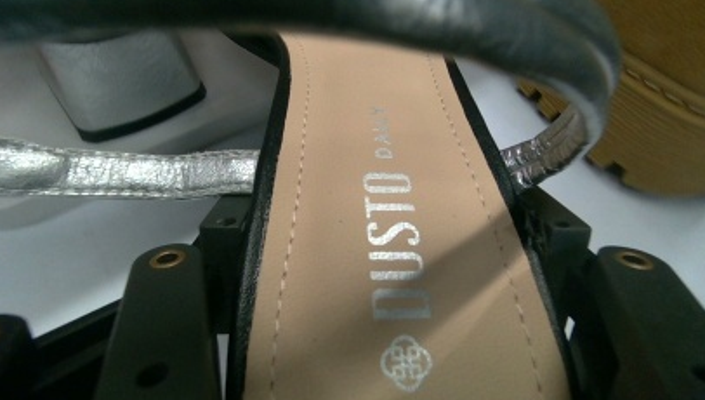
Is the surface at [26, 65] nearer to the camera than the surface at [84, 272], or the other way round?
surface at [84, 272]
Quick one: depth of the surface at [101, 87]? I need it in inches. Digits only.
5.1
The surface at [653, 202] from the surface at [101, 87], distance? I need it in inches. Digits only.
9.7
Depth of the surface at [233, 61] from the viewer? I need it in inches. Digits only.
6.9
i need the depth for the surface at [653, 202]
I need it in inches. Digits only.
7.3
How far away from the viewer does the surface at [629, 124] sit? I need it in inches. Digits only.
6.5
